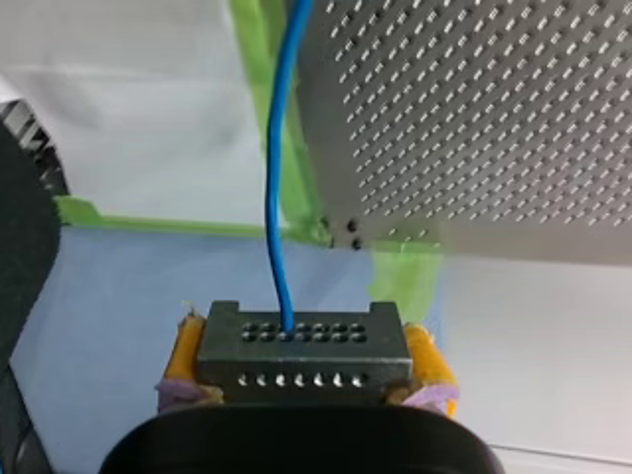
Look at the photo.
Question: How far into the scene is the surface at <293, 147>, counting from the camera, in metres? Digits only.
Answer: 0.539

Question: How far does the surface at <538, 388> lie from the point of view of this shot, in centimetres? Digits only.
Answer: 95.3

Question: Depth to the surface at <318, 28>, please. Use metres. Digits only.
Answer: 0.437

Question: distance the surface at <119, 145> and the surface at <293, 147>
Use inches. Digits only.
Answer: 7.5

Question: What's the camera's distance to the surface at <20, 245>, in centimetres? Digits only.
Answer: 65.4

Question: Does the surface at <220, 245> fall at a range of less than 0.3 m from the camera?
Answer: nope

